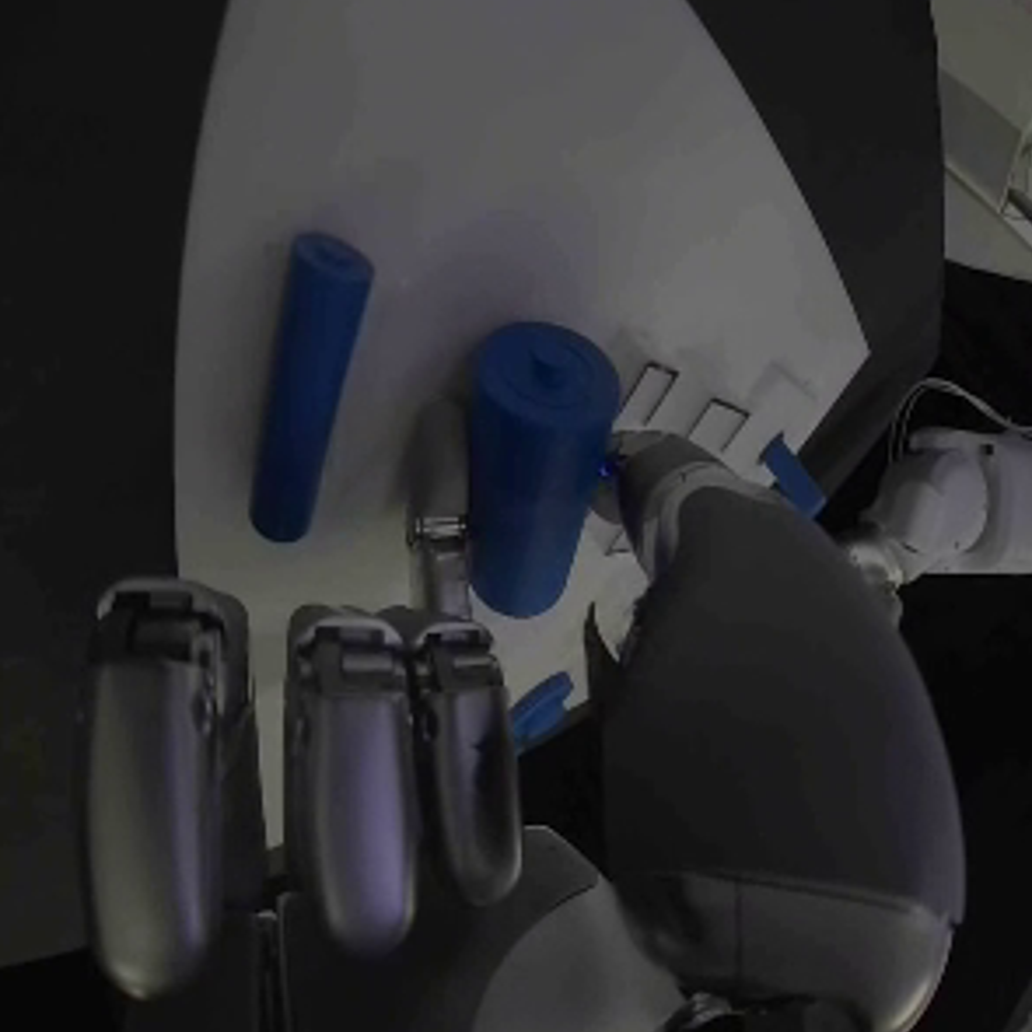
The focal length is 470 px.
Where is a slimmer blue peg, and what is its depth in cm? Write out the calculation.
Location: (309, 386)
Edges: (276, 541), (336, 239)
Apparent size = sqrt((336 - 276)**2 + (541 - 239)**2) = 308 px
Actual size ~ 4.8 cm
Distance = focal length * actual size / apparent size = 470 * 4.8 / 308 = 7.3 cm
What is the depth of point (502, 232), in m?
0.087
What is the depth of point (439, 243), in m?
0.081
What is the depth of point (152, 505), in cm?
8.4
